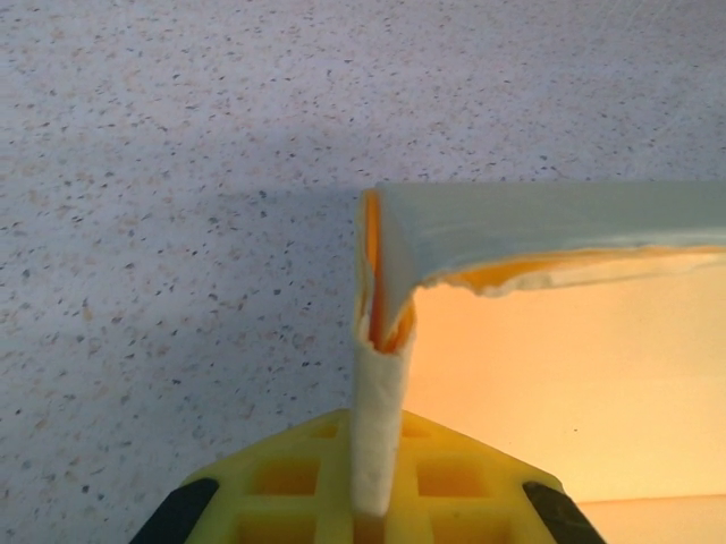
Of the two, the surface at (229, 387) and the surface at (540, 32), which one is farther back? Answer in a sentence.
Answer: It's the surface at (540, 32).
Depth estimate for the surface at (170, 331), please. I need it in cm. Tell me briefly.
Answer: Approximately 16.9 cm.
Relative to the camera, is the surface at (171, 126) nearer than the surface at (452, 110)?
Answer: Yes
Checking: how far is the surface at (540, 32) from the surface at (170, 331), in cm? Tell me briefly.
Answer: Somewhere around 34.7 cm.
